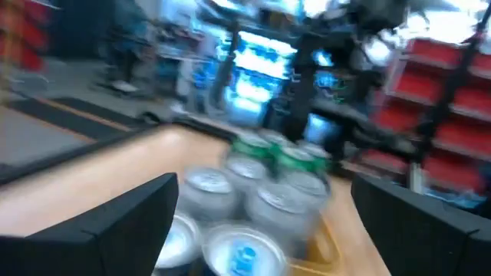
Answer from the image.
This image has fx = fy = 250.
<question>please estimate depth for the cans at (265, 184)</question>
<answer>29.3 centimetres</answer>
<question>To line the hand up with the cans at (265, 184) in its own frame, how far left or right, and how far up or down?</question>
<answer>right: 1.0 centimetres / down: 9.3 centimetres</answer>
